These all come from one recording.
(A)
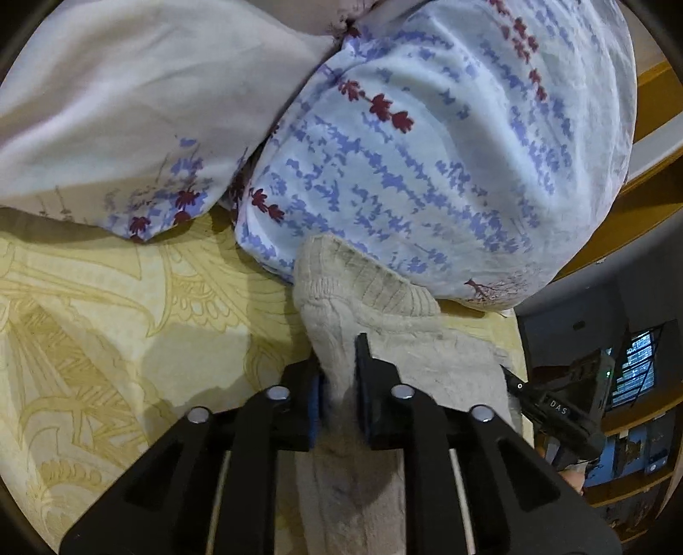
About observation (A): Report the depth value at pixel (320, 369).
about 10.0 centimetres
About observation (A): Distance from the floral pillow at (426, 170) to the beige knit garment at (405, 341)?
about 9.7 centimetres
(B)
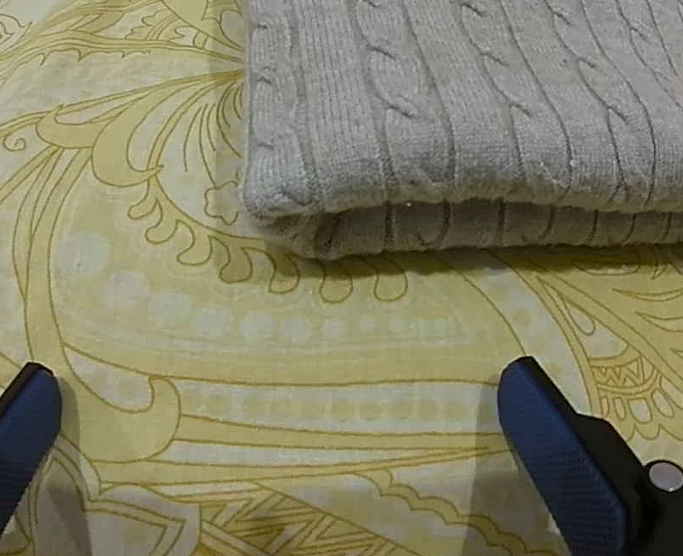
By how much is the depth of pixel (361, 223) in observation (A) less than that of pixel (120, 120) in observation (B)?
2.8 centimetres
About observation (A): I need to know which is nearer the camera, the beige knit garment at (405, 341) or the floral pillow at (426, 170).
the floral pillow
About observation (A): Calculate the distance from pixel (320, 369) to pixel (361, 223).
about 6.5 centimetres
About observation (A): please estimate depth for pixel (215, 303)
about 11.5 centimetres
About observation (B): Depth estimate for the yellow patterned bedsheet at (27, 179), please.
about 13.1 centimetres
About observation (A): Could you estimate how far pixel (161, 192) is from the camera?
about 8.6 centimetres
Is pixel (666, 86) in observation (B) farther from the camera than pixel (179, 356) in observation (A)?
yes
